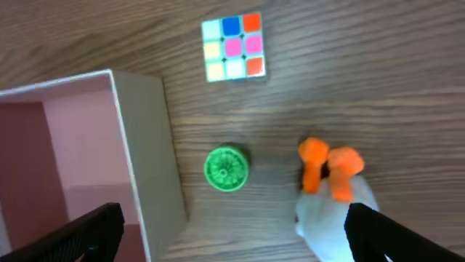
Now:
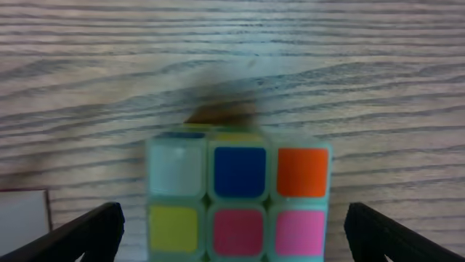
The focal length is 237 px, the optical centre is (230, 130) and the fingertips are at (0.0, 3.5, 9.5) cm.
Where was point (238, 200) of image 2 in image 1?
[232, 36]
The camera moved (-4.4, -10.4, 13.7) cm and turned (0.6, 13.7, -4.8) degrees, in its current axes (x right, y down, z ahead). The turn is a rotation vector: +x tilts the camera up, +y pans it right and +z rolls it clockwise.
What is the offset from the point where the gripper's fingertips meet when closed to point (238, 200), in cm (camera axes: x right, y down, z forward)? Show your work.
In image 1: (232, 36)
Lens distortion: small
Without the rotation = (232, 36) rotated by (-0.6, -13.7, 4.8) degrees = (183, 35)
Parallax in y = 35 - 200 = -165 px
Pixels from centre = 35 - 130 = -95 px
Depth = (focal length * move down - pixels from centre * move ahead) / parallax = (237 * (-10.4) - (-95) * 13.7) / (-165) = (-2464.8 - (-1301.5)) / (-165) = -1163.3 / (-165) = 7.1 cm
Right of the camera = (x - centre x) * depth / focal length = (238 - 230) * 7.1 / 237 = 0.2 cm
Down from the camera = (y - centre y) * depth / focal length = (200 - 130) * 7.1 / 237 = 2.1 cm
Offset = (right, down, depth) - fingertips = (0.2, 2.1, 7.1) - (0.0, 3.5, 9.5) = (0.2, -1.4, -2.4) cm
Would closing now pinch that exact spot? no
